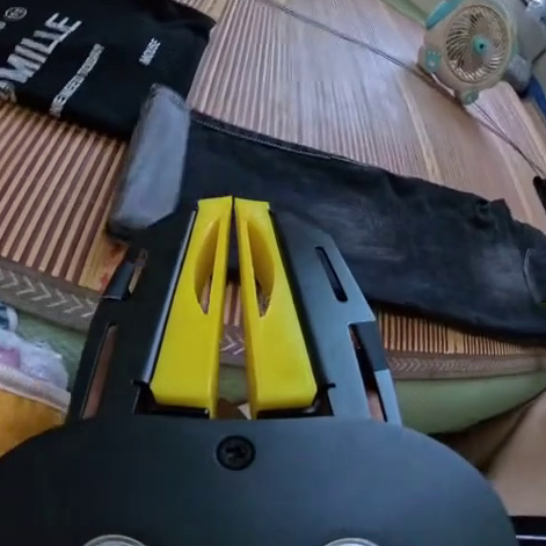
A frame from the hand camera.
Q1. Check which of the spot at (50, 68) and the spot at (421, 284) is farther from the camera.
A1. The farther one is the spot at (421, 284).

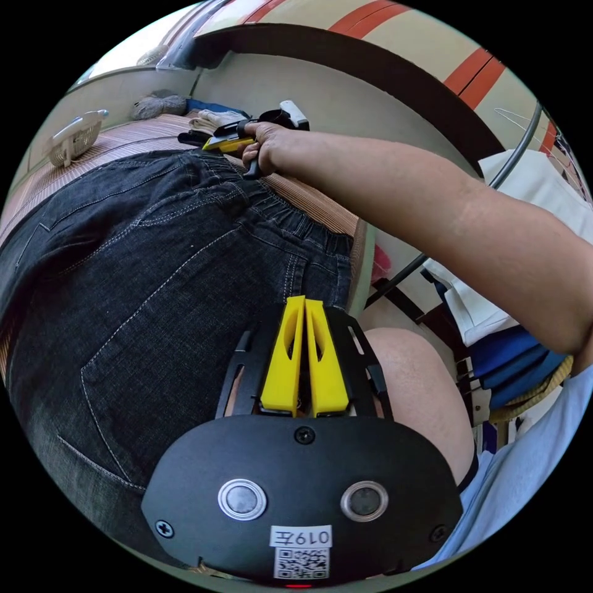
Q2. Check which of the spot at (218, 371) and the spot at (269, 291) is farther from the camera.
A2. The farther one is the spot at (269, 291).

